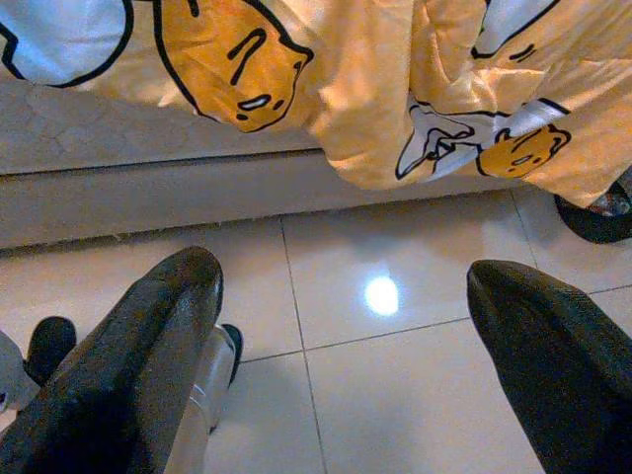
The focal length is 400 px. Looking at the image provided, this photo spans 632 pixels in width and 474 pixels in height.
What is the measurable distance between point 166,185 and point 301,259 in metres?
0.297

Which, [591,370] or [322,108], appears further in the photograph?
[322,108]

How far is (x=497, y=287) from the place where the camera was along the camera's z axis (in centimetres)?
9.0

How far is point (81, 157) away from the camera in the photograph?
449mm

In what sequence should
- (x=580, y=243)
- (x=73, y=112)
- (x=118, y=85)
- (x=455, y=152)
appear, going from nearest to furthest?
(x=118, y=85), (x=73, y=112), (x=455, y=152), (x=580, y=243)

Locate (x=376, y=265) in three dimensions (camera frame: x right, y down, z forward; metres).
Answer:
(0.117, 0.058, 0.777)

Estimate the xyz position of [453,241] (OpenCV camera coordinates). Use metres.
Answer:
(0.283, 0.013, 0.826)

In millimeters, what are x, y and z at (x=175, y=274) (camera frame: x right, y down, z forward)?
(-29, 8, 82)

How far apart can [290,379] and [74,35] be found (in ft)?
1.893

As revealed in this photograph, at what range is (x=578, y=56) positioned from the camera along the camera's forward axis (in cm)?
42.2

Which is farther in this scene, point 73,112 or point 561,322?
point 73,112

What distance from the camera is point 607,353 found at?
0.206 feet

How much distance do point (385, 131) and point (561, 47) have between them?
0.620 ft

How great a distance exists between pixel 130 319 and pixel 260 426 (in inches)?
26.14

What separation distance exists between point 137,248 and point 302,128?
0.408 m

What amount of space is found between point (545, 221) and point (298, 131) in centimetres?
67.1

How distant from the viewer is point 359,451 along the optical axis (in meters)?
0.671

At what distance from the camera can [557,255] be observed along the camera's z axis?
861 millimetres

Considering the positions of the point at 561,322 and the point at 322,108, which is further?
the point at 322,108

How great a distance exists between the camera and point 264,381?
68.0cm

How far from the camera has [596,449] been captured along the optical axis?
63mm

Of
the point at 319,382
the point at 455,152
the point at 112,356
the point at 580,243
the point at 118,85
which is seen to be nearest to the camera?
the point at 112,356

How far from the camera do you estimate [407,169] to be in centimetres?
51.2
